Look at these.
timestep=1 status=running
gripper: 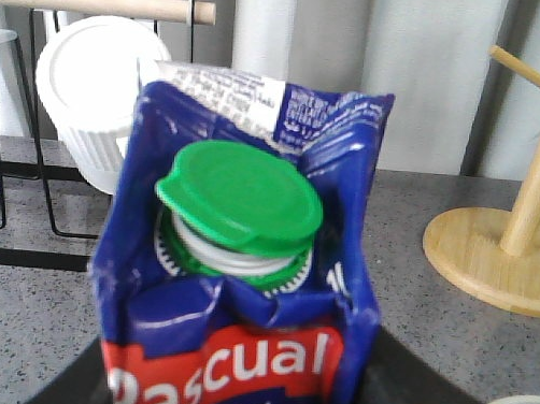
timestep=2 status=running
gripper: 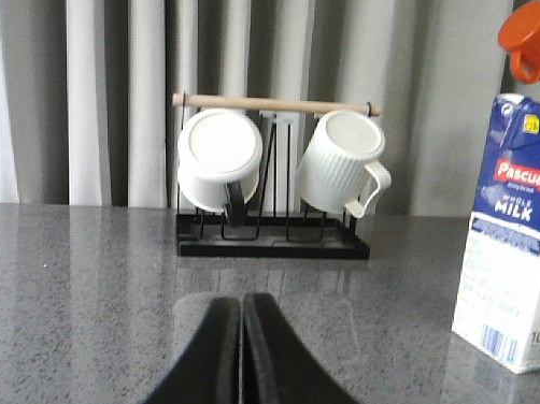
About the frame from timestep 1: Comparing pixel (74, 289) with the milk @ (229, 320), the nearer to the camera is the milk @ (229, 320).
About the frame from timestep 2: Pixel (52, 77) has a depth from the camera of 72 cm.
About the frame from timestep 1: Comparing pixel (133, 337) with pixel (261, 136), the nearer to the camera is pixel (133, 337).
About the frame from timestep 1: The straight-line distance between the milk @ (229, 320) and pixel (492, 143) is 52 cm.
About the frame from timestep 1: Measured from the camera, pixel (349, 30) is 52 cm away.
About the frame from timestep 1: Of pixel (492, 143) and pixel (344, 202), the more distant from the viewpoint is pixel (492, 143).
